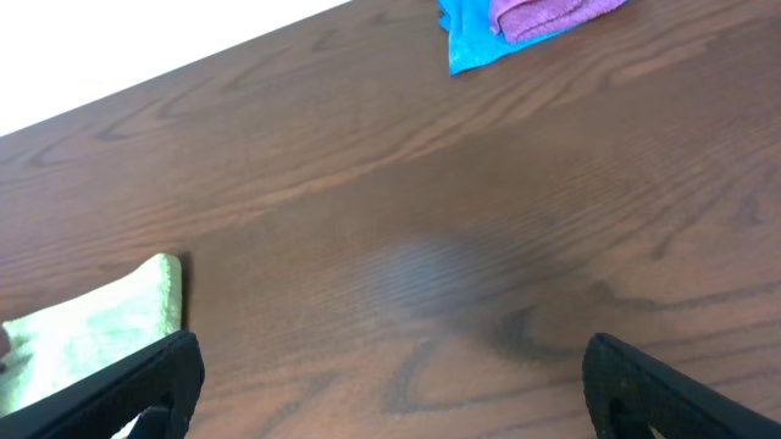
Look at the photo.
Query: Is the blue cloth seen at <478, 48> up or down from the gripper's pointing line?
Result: up
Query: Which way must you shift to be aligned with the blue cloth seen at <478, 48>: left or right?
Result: right
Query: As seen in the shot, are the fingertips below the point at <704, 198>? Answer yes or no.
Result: Yes.
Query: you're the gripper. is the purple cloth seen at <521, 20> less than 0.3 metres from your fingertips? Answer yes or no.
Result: No.
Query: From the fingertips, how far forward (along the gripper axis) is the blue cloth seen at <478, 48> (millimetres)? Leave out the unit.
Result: 418
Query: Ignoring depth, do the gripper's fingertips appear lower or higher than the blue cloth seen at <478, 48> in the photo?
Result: Lower.
